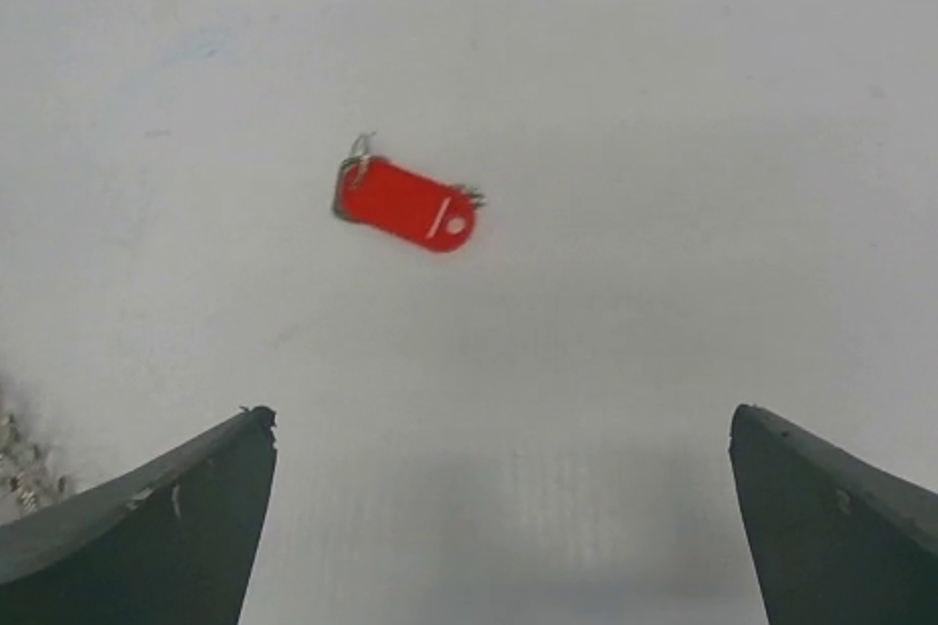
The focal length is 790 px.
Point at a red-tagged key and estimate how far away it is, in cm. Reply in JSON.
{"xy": [381, 195], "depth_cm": 26.2}
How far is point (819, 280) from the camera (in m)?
0.233
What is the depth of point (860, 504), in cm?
9.7
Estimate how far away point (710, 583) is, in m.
0.216
